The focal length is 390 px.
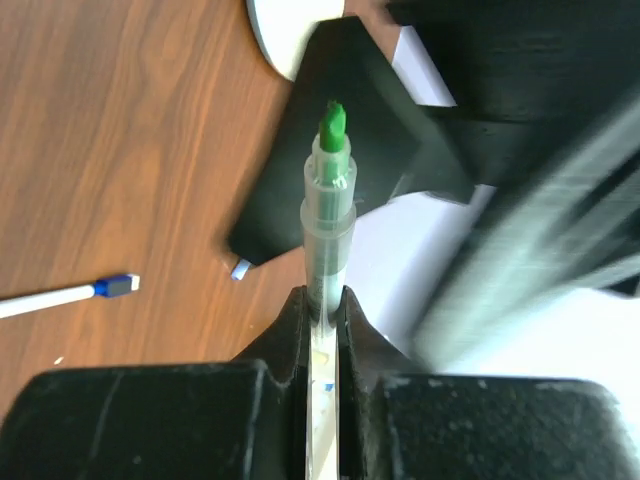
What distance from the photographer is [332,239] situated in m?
0.093

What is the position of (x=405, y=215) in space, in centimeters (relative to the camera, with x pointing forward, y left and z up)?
(76.9, -15.1, 6.0)

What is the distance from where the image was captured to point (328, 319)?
121 millimetres

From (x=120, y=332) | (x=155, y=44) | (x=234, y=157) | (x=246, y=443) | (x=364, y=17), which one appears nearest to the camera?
(x=246, y=443)

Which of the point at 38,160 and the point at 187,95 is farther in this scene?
the point at 187,95

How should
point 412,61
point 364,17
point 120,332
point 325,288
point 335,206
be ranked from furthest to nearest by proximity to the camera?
point 412,61 → point 364,17 → point 120,332 → point 325,288 → point 335,206

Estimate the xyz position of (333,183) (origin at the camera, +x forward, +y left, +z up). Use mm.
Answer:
(79, -1, 13)

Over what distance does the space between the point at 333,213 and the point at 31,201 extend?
23.8 centimetres

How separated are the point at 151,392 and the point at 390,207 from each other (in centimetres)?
76.6

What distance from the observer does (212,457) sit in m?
0.030

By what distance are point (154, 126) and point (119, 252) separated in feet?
0.337

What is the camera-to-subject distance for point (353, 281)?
0.784 meters

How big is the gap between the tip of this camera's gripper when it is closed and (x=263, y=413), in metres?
0.108

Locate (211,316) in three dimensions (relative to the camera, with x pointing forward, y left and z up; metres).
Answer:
(0.442, 0.131, -0.079)

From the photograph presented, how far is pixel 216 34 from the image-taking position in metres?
0.342

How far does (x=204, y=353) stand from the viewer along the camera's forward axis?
0.447 meters

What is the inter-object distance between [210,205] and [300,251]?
246 millimetres

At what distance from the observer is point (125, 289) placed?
30.6 centimetres

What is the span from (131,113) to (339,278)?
253 millimetres

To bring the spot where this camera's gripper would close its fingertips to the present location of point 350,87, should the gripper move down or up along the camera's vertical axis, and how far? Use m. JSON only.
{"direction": "up", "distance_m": 0.061}

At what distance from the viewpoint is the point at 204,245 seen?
0.400 metres

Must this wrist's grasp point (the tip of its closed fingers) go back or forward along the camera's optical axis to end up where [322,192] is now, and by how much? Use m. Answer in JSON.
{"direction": "back", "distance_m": 0.069}

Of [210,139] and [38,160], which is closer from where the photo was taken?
[38,160]

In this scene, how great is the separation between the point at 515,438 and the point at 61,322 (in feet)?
1.053

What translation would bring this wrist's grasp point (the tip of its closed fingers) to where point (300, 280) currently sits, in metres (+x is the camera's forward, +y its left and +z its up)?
(0.498, 0.044, -0.038)

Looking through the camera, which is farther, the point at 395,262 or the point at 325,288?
the point at 395,262

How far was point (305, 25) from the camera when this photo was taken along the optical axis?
0.455 metres
